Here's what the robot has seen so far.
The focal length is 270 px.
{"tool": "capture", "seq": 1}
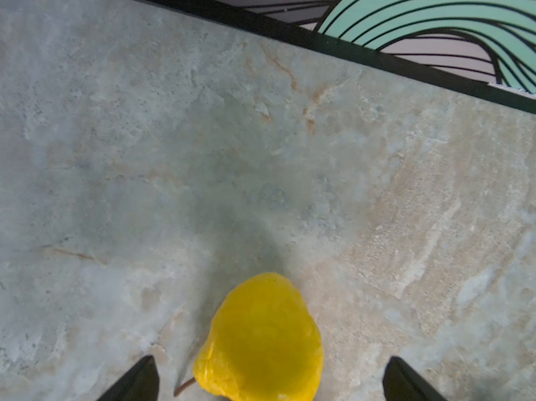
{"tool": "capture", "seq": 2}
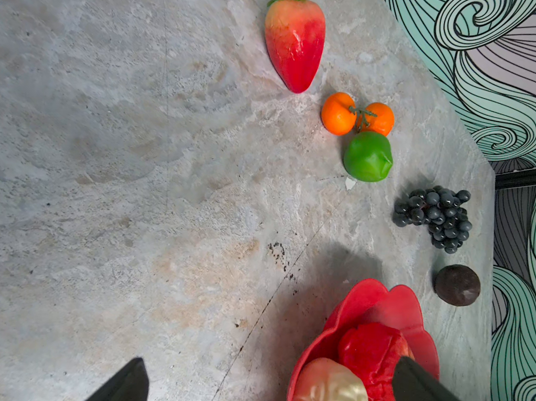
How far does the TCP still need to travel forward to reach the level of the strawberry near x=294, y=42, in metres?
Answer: 0.220 meters
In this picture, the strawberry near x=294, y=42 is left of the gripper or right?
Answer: right
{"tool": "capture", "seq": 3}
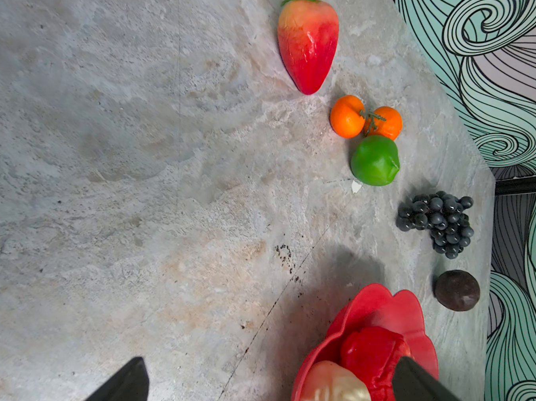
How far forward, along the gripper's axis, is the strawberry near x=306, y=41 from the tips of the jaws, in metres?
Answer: 0.217 meters
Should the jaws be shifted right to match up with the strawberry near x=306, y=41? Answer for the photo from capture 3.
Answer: yes
